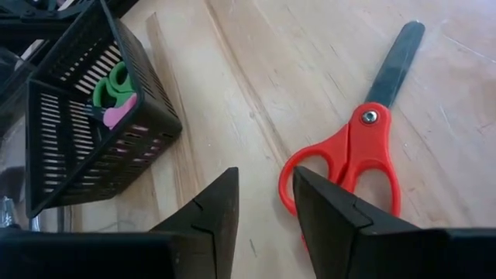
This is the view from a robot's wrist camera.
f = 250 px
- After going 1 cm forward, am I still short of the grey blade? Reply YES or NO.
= YES
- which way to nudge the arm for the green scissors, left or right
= left
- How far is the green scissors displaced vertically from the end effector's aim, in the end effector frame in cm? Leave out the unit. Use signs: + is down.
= -1.9
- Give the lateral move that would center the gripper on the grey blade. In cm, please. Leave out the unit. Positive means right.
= 6.3
